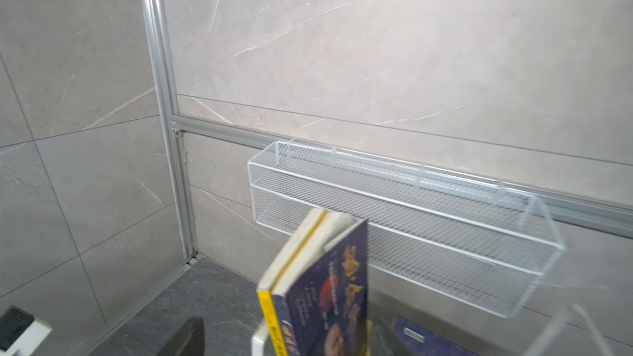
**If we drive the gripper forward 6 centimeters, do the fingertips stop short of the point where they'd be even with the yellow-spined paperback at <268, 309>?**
Yep.

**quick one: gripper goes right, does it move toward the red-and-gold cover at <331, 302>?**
Yep.

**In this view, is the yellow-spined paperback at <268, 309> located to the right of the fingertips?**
Nope.

